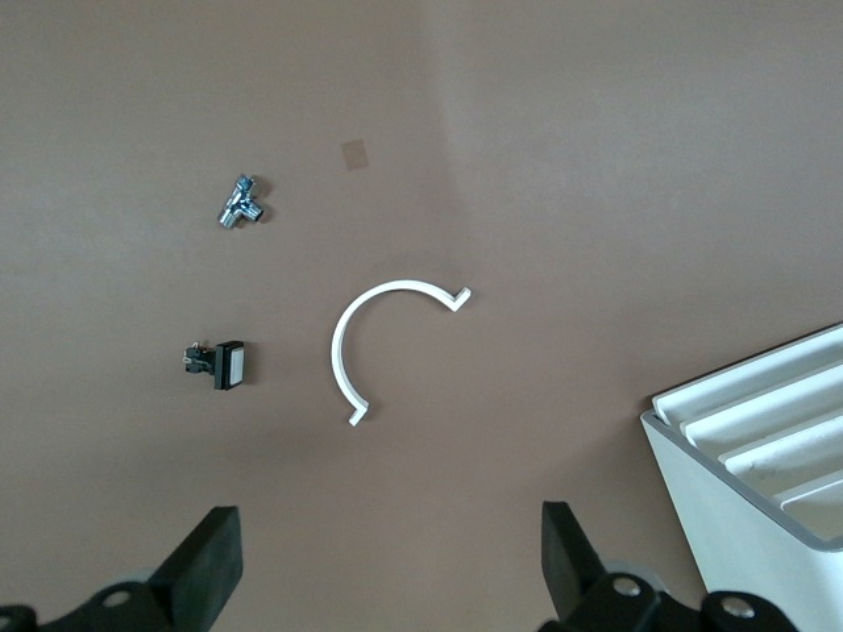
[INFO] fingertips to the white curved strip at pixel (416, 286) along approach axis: 15.9 inches.
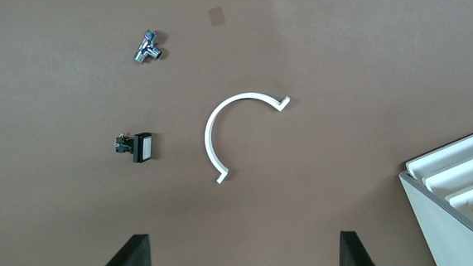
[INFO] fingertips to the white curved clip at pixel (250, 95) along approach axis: 16.3 inches.
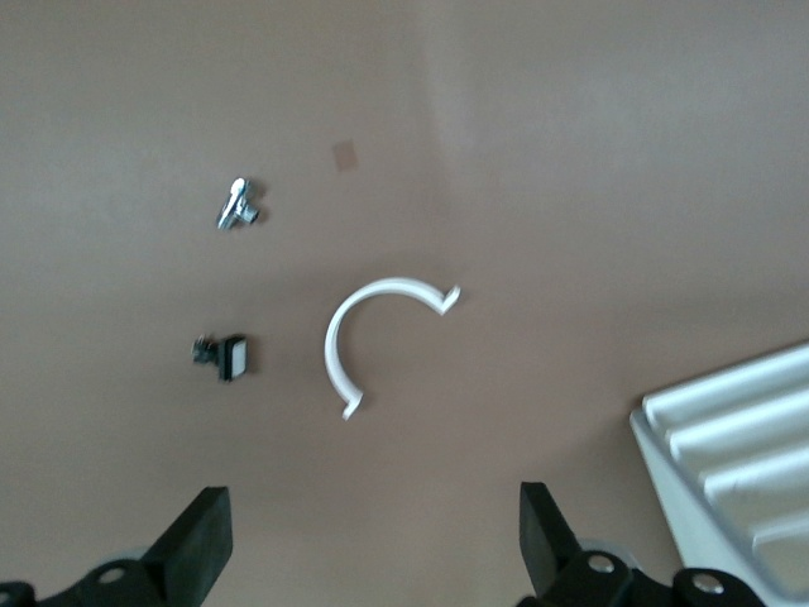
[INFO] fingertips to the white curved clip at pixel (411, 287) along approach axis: 15.1 inches.
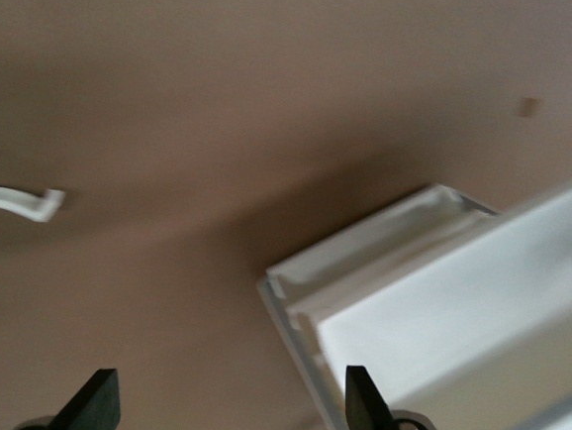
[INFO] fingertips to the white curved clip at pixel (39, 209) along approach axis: 7.6 inches.
